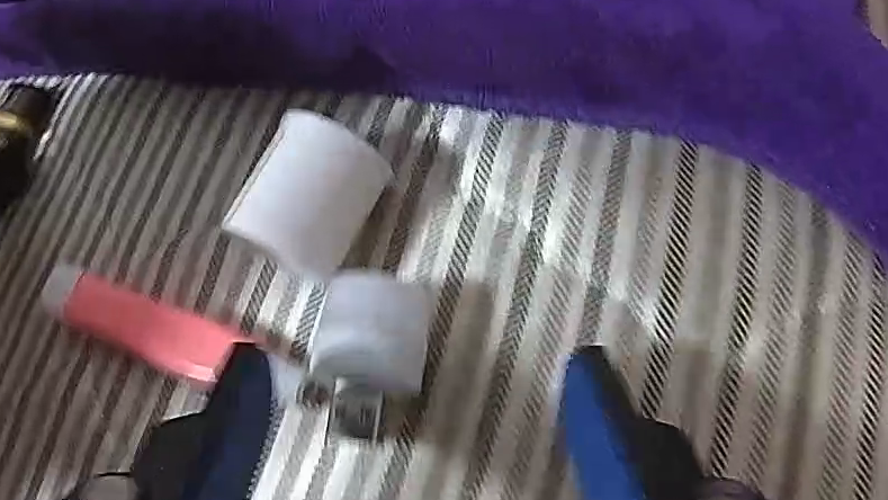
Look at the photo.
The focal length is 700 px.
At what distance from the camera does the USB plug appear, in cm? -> 13.2
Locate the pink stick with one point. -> x=141, y=326
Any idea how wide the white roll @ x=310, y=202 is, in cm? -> 2.8
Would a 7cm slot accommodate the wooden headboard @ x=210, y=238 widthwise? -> not in frame
